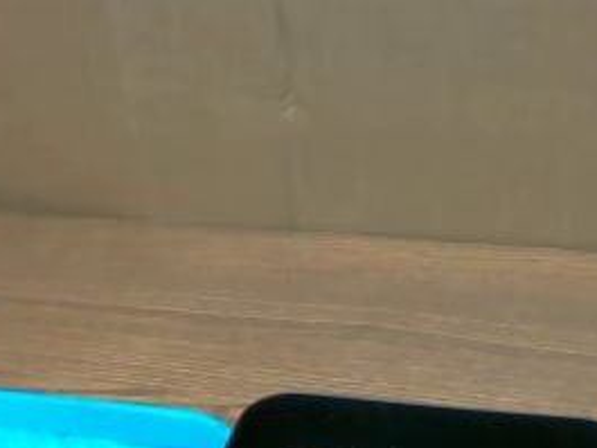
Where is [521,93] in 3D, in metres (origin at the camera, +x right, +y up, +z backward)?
(0.170, 0.099, -0.555)

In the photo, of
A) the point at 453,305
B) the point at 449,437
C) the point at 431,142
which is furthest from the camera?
the point at 431,142

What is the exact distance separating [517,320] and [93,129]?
413 mm

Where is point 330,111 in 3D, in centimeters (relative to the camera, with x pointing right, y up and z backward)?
(2.7, 9.2, -60.5)

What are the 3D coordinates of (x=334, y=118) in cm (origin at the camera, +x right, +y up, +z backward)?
(3.1, 8.7, -60.7)

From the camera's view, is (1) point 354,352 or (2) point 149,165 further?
(2) point 149,165

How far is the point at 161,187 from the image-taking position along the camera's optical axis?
27.01 inches

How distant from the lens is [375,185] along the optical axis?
24.55 inches

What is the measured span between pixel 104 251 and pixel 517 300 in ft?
1.148

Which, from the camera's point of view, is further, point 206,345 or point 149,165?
point 149,165

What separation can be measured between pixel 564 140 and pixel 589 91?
42mm

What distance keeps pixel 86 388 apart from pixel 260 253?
0.703 ft

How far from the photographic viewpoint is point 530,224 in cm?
59.8

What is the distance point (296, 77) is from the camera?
601 millimetres

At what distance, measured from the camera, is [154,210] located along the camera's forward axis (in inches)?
27.58

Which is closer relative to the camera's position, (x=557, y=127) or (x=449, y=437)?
(x=449, y=437)

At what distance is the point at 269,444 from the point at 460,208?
31.6 cm

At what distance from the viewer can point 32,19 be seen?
2.129ft

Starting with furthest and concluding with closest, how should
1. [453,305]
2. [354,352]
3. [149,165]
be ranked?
[149,165], [453,305], [354,352]

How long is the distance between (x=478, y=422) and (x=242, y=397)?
151 millimetres

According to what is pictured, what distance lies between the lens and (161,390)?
17.50 inches

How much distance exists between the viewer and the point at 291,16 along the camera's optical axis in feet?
1.905

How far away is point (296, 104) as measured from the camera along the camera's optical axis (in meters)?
0.612
